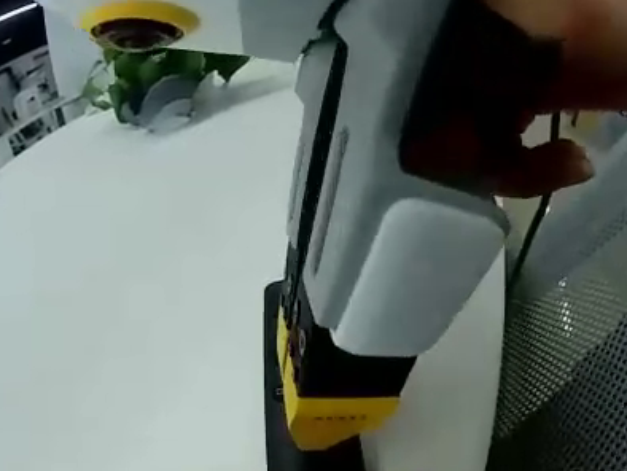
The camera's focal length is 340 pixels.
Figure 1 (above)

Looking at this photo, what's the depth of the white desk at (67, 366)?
It's 14.8 centimetres away.
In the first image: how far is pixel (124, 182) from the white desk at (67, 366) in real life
Around 24.3 centimetres, point to point.
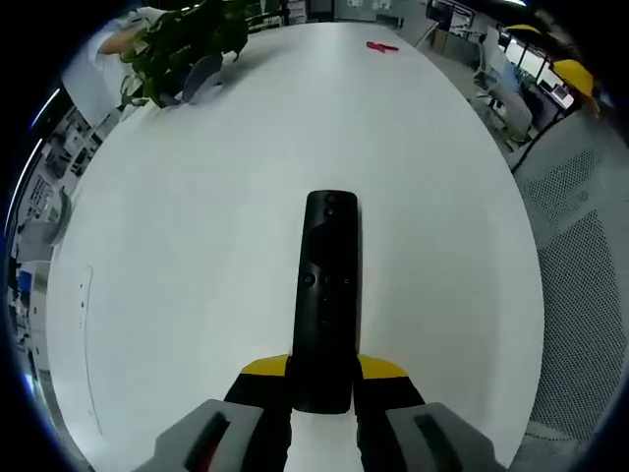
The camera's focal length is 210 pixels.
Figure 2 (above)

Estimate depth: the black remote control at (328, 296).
The black remote control at (328, 296) sits about 11.5 centimetres away.
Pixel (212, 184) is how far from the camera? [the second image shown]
Around 17.7 centimetres.
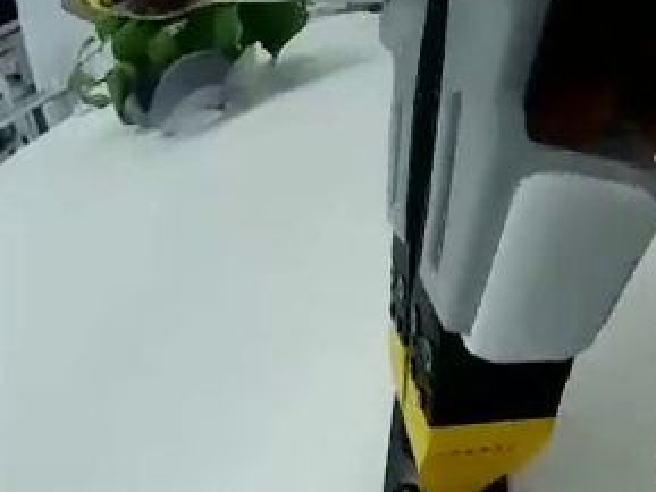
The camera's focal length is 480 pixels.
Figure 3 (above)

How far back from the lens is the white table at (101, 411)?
Estimated at 19.4 centimetres.
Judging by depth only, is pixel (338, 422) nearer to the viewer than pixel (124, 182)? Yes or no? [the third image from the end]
yes
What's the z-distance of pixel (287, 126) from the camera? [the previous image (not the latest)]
Around 20.0 centimetres.
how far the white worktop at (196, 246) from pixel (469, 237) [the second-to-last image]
About 23.4 centimetres.
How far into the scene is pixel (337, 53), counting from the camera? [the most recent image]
I'd say 78.2 centimetres.
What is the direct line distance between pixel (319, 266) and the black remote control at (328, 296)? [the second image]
approx 1.8 centimetres
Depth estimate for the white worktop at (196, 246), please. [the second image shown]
Around 15.4 centimetres.
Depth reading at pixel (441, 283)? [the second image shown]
It's 13.5 centimetres away.
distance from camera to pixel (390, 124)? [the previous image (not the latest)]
Around 19.5 centimetres.
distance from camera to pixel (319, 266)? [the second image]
12.0 centimetres.
